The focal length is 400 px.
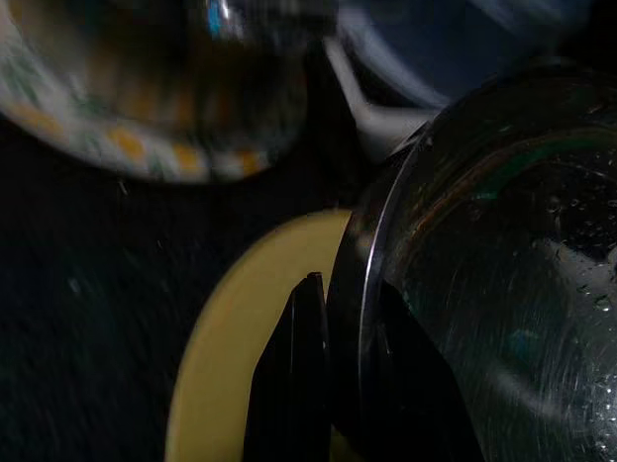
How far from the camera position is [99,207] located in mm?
167

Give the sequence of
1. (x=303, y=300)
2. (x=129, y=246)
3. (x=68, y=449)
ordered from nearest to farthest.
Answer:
(x=303, y=300)
(x=68, y=449)
(x=129, y=246)

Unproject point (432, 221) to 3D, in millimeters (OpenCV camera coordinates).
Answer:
(39, -3, 125)

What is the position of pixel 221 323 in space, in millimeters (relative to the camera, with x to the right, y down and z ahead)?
(-34, 36, 156)

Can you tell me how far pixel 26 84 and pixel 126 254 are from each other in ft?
0.279

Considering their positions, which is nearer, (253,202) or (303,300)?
(303,300)

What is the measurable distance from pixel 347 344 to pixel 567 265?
11.2cm

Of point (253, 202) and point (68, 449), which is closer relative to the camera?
point (68, 449)

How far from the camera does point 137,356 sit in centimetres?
15.0

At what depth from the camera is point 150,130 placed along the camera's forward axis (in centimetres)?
18.8

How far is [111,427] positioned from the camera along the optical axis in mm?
137

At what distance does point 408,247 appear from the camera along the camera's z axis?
0.120 m

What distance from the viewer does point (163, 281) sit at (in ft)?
0.547

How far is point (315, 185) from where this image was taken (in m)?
0.235

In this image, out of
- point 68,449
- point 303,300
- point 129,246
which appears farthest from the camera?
point 129,246

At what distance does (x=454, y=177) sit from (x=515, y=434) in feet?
0.274

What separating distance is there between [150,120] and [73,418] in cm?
12.9

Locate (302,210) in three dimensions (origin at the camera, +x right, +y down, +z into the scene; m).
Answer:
(-0.003, -0.011, 0.221)

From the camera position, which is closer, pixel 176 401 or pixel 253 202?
pixel 176 401

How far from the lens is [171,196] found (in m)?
0.186

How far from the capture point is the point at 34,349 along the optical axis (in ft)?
0.446

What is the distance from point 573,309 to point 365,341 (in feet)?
0.355

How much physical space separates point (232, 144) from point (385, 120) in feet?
0.315
